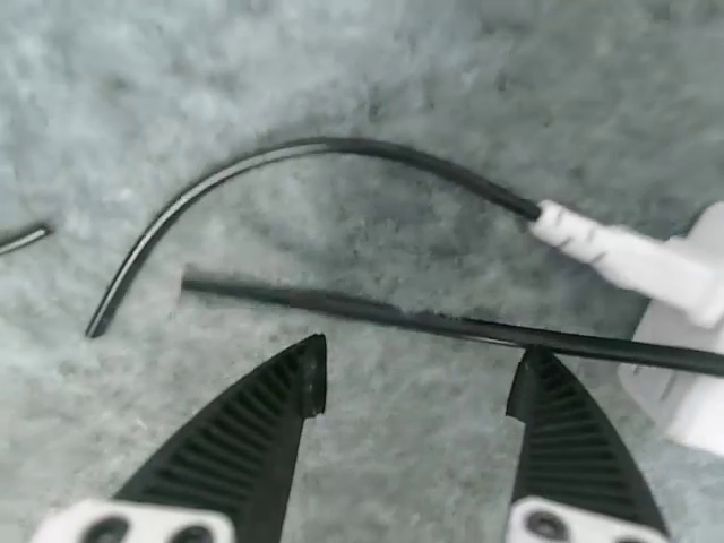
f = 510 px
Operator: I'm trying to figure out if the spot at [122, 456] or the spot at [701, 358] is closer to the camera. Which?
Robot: spot at [701, 358]
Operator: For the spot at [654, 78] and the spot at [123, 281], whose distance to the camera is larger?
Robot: spot at [123, 281]
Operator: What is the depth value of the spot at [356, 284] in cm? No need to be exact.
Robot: 13
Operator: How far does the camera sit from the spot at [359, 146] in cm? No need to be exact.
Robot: 11
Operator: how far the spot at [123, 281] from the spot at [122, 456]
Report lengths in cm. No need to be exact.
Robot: 6
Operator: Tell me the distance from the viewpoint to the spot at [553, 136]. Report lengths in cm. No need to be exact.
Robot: 11
